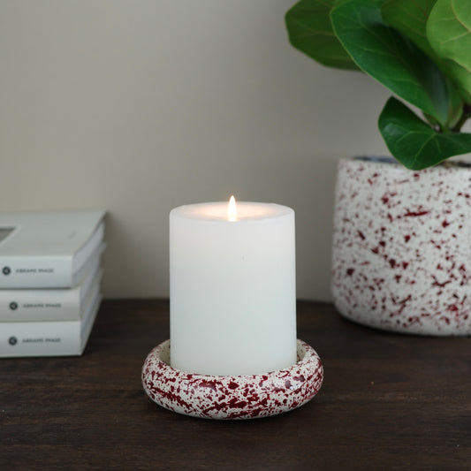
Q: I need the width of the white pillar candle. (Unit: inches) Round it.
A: 4 inches.
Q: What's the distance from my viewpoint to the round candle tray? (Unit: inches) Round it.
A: 29 inches.
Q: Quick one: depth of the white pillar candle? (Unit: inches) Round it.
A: 30 inches.
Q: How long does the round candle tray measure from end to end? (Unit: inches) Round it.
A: 6 inches.
